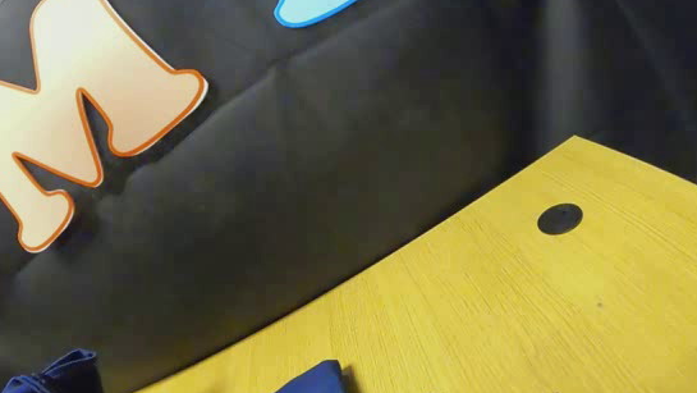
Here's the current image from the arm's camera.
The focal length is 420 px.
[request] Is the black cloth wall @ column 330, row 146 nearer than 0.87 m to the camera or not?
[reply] Yep.
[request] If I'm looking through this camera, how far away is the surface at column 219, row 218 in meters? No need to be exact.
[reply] Around 0.54 m.
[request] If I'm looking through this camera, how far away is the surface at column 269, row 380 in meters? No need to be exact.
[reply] Around 0.49 m.
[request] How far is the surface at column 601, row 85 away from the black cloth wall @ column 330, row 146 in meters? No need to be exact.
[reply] Around 0.50 m.
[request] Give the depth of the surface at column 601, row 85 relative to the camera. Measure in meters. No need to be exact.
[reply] Around 0.60 m.
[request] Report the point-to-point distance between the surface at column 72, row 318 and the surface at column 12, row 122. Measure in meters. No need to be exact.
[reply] Around 0.37 m.
